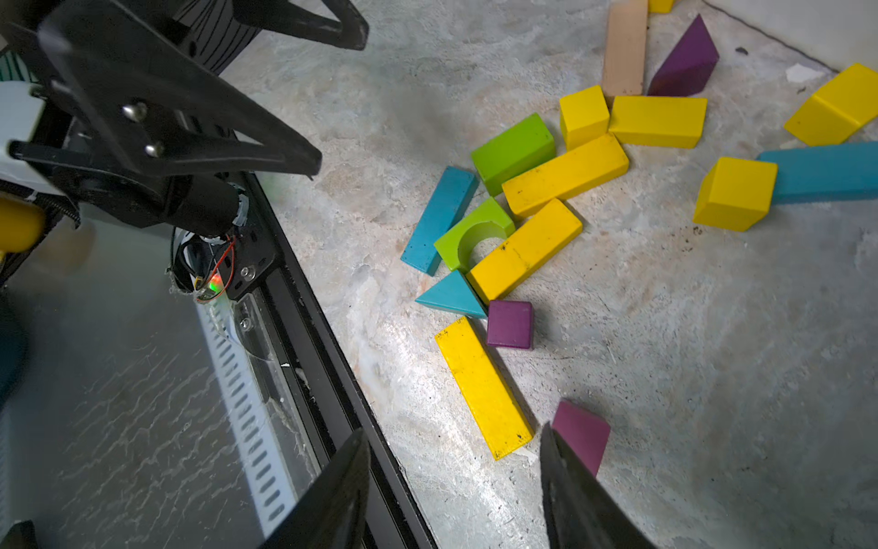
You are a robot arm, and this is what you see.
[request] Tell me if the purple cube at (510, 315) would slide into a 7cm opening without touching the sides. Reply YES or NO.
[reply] YES.
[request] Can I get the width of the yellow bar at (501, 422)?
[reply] 3.0cm.
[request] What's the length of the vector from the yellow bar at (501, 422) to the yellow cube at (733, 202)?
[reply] 19.8cm.
